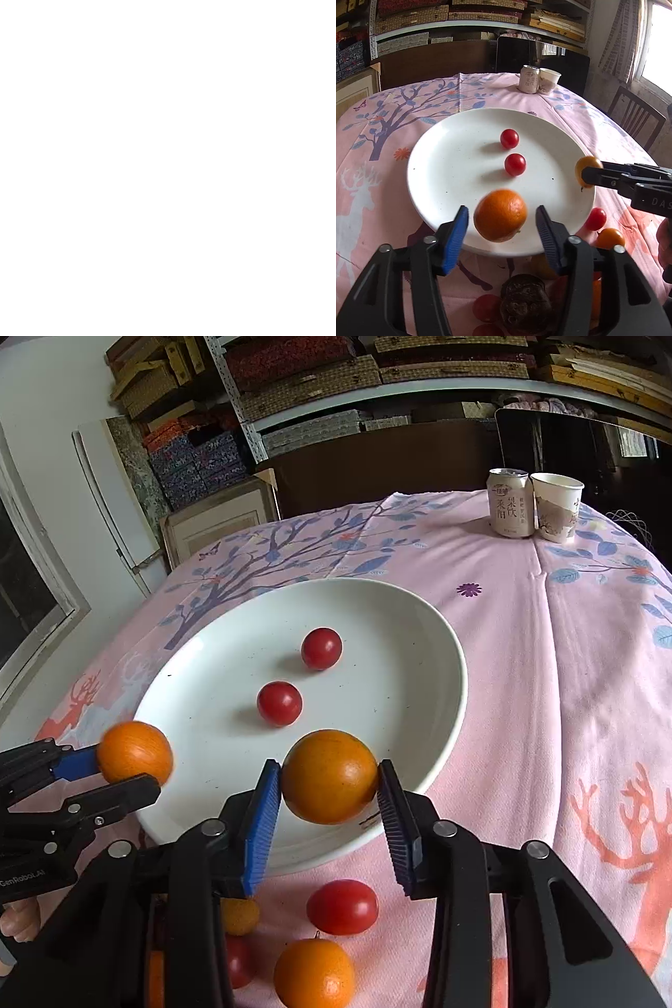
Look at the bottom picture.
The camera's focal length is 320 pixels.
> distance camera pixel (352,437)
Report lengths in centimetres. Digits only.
93.8
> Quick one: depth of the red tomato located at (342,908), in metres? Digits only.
0.111
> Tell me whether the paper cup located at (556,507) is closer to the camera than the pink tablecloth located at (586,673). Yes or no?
No.
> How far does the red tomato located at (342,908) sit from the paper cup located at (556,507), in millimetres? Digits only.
448
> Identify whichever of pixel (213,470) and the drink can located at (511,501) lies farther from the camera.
pixel (213,470)
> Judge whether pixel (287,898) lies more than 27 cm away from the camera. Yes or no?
No.
